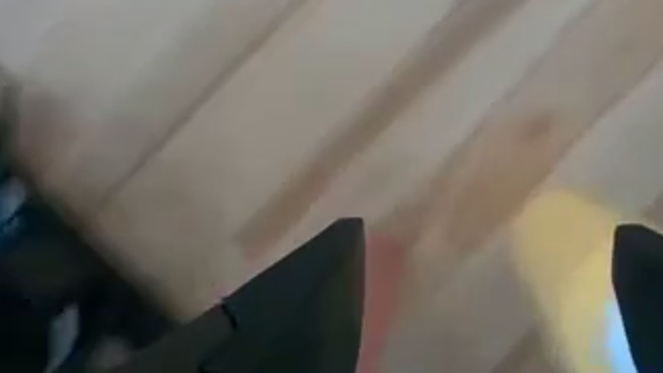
Q1. Give me the depth of the spot at pixel [214, 15].
A1. 320 mm.

Q2. The spot at pixel [214, 15] is how far from the spot at pixel [397, 39]?
A2. 87 mm.

Q3. What's the depth to the spot at pixel [514, 27]?
A3. 297 mm.

Q4. the depth at the spot at pixel [107, 308]?
A4. 330 mm.

Q5. How far into the scene is the spot at pixel [456, 160], counting from the camera?
A5. 308 mm.

Q6. How far is the spot at pixel [251, 269] from me, looking through this camera?
A6. 329 mm.

Q7. Measure the straight-line distance from the spot at pixel [514, 27] to the spot at pixel [456, 160].
A7. 68 mm.

Q8. dist the spot at pixel [466, 208] to the spot at pixel [107, 308]?
A8. 173 mm.

